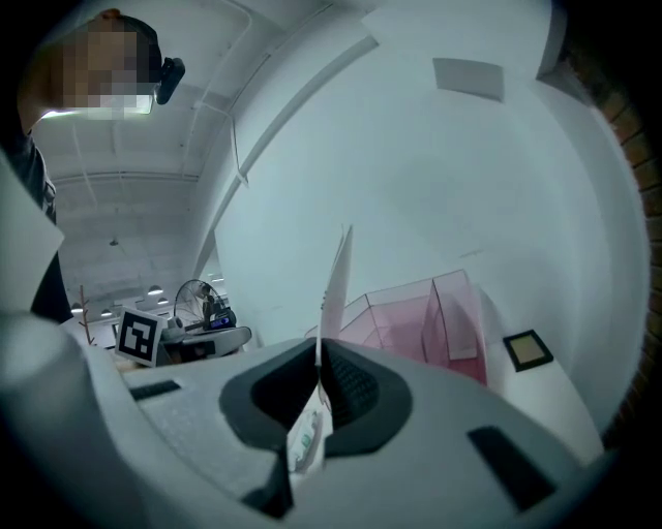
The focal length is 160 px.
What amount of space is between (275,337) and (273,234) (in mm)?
707

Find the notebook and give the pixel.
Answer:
(333, 278)

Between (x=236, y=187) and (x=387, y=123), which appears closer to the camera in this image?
(x=387, y=123)

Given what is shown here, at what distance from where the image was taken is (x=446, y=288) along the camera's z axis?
38.7 cm

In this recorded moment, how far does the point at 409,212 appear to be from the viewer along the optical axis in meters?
0.455

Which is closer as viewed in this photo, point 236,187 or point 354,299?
point 354,299

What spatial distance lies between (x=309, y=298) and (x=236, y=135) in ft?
4.880

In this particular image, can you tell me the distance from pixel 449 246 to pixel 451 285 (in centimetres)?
11.6

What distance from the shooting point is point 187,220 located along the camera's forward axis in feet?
8.261

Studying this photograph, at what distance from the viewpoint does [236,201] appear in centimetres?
115.9

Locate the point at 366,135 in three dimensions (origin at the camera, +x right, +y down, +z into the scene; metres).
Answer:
(0.142, -0.489, 0.488)

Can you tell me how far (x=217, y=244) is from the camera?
155.3 centimetres

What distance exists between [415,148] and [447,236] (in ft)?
0.995

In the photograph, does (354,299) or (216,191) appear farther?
(216,191)

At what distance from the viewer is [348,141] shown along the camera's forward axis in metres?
0.535

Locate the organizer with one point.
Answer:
(434,320)

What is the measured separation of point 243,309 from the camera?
4.260ft

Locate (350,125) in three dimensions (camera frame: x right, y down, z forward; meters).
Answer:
(0.085, -0.573, 0.518)

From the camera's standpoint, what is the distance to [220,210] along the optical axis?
51.53 inches
